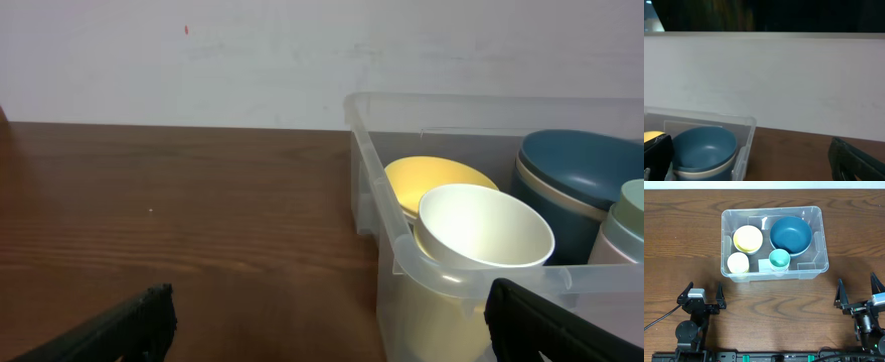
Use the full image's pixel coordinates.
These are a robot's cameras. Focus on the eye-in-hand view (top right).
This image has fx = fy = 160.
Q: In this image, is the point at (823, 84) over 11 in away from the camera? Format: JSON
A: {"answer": true}
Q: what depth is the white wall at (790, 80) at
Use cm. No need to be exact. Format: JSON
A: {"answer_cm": 60}
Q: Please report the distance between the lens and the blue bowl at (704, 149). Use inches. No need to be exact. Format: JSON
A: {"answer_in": 17}
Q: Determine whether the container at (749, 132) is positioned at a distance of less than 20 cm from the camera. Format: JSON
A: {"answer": false}
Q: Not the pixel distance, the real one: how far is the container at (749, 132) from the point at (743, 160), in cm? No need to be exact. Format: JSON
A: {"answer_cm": 12}
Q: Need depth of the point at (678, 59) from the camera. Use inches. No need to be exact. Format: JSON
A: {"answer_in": 25}
